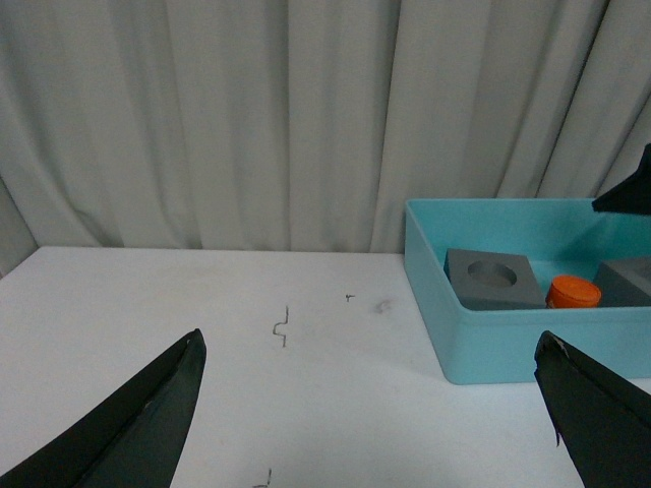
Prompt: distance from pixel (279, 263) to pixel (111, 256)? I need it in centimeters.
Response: 25.5 centimeters

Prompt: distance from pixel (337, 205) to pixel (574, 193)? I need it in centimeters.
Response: 33.0 centimeters

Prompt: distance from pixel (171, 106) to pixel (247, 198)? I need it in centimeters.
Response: 15.1 centimeters

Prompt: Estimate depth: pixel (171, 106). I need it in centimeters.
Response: 50.0 centimeters

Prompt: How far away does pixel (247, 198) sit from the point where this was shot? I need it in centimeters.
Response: 56.7 centimeters

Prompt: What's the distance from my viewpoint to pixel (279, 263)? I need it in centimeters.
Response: 59.4 centimeters

